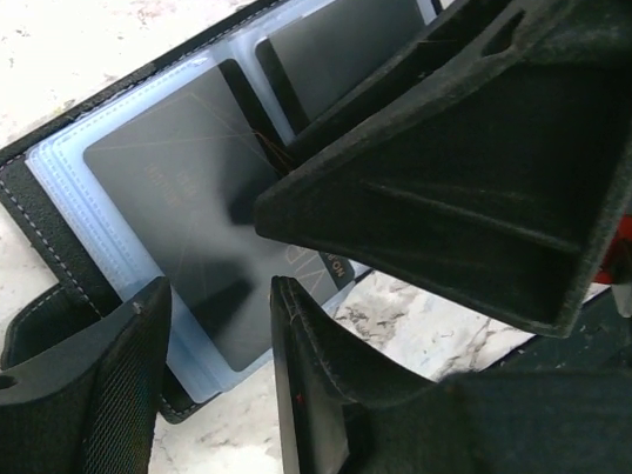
Query: For someone opposite the camera, to bring the black wallet closer to the dark grey card at 322,53, should I say move it to your left or right?
Result: left
Query: Which answer, right or left, is the true side of the gripper where the black wallet sits in the camera view?
Result: left
